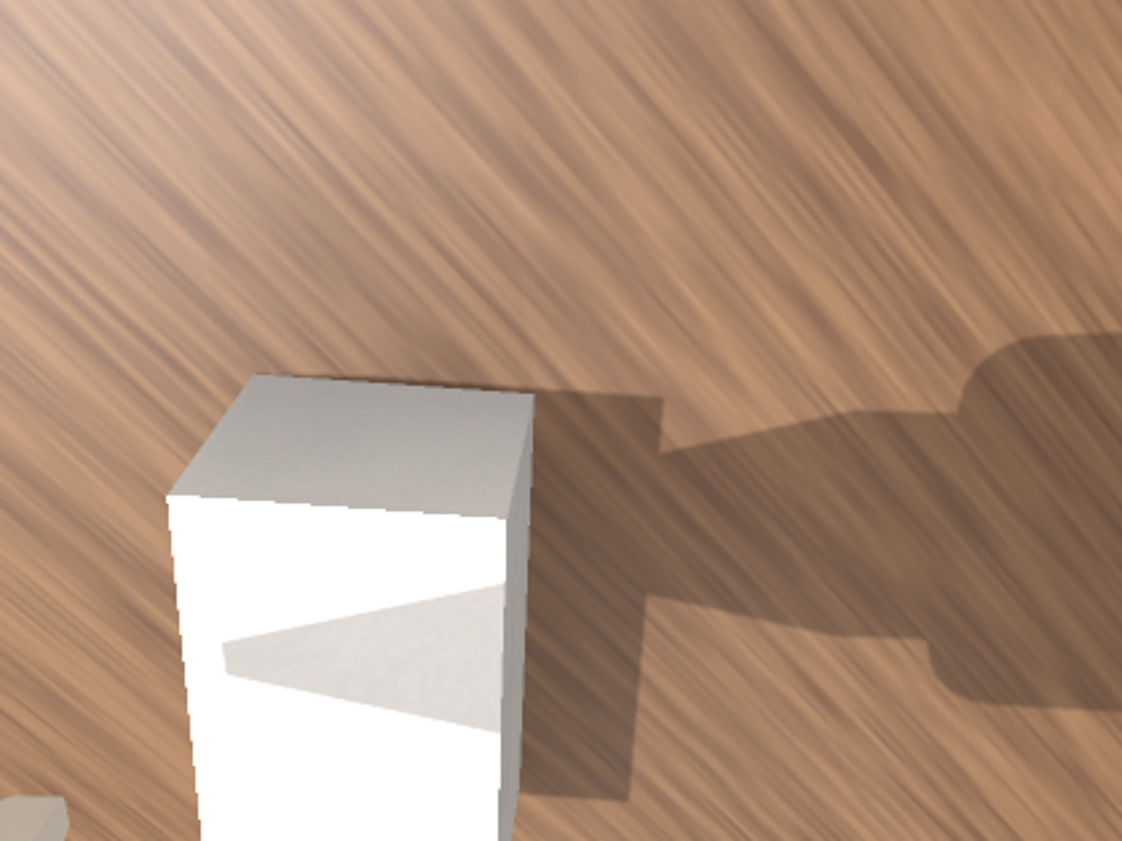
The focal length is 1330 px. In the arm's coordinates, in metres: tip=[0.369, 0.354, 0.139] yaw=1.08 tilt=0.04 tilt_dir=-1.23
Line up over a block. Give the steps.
Block: at (357, 660)
Where the gripper would land: (624, 524)
Error right in the image ≈ -0.026 m
Error up in the image ≈ 0.001 m
Image right, in the arm's axes = (cos(yaw), sin(yaw)) = (cos(1.08), sin(1.08)) = (0.471, 0.882)
Image up, in the arm's axes = (-sin(yaw), cos(yaw)) = (-0.882, 0.471)
Move = error right × image right + error up × image up = -0.026 × (0.471, 0.882) + 0.001 × (-0.882, 0.471) = (-0.013, -0.022) m
New position = tip + move = (0.369, 0.354) + (-0.013, -0.022) = (0.356, 0.332) m
Distance to move = √((-0.013)² + (-0.022)²) = 0.026 m
Lined up before the move (within 0.02 m)? 0.026 ≥ 0.02, so no
